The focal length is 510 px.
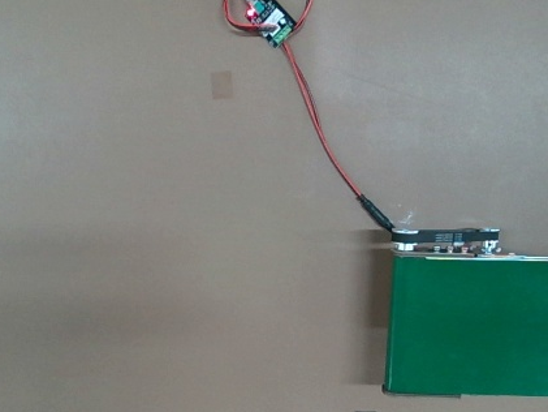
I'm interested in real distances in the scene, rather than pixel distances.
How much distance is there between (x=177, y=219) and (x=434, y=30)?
1.161ft

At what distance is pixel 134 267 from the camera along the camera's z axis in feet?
1.918

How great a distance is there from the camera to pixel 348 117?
580 mm

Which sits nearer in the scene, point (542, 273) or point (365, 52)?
point (542, 273)

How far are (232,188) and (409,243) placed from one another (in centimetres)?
20.3

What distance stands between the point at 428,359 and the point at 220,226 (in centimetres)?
27.0

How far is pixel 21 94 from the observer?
0.563m

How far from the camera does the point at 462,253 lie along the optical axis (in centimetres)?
53.8

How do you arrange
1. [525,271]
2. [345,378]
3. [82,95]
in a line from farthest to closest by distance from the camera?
[345,378]
[82,95]
[525,271]

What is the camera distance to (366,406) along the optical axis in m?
0.611

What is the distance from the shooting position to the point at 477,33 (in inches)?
22.73

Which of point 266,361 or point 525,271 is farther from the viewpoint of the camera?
point 266,361

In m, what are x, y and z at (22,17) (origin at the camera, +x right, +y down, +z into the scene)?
(-0.282, -0.211, 0.556)

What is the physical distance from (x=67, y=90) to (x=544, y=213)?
0.563 metres

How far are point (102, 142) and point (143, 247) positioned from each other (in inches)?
5.08

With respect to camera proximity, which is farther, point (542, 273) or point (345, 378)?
point (345, 378)

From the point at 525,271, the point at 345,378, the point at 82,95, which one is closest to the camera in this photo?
the point at 525,271

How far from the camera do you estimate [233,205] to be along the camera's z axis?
584 millimetres

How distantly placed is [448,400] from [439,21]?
44.0 centimetres

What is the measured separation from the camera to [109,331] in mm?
590

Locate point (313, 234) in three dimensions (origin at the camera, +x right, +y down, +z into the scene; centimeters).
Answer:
(4.4, 3.3, 59.0)

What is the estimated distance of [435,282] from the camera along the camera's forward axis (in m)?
0.530

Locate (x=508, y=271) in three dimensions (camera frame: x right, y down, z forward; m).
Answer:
(0.240, 0.068, 0.530)
